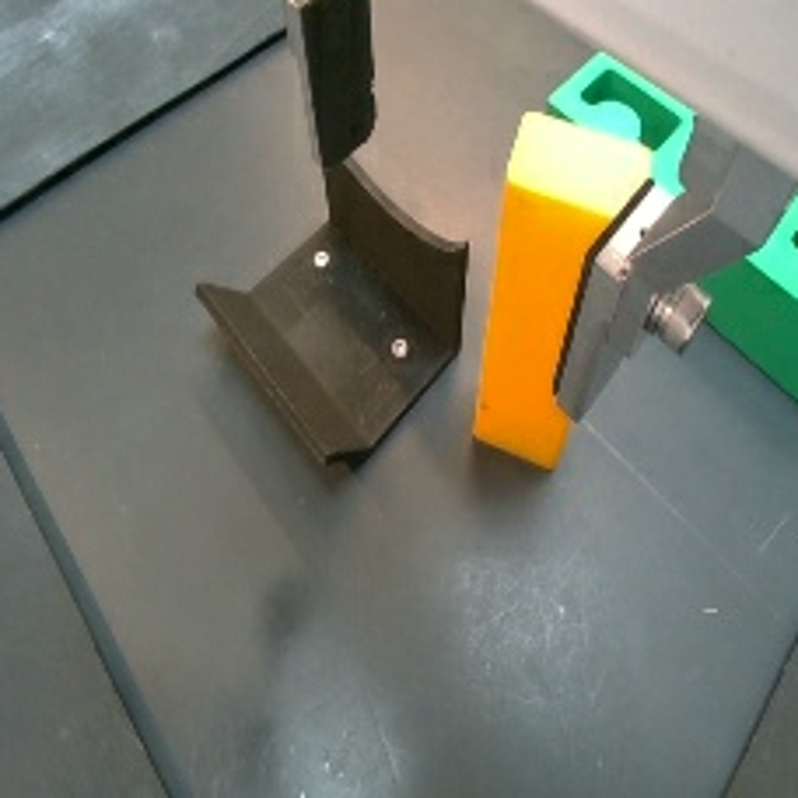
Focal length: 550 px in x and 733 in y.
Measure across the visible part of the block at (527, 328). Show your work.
Real size ≈ 14.7 cm
Edge pixels: (492, 443), (591, 129)
Size in the image = √((591 − 492)² + (443 − 129)²) = 329 px
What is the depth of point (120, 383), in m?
0.333
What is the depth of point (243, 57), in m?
0.470
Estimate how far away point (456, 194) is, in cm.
40.2
